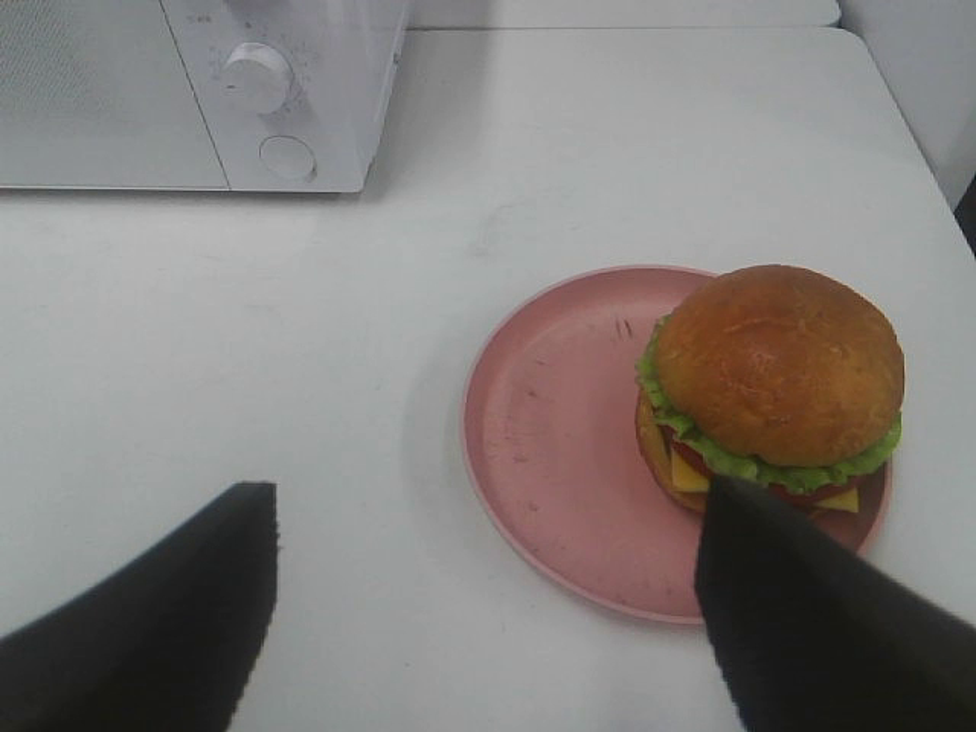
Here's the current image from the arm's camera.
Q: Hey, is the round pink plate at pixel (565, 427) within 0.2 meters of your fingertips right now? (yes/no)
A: no
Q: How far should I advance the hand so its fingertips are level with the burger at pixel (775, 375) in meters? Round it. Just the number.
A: 0.18
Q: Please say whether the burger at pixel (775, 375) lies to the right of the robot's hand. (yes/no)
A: yes
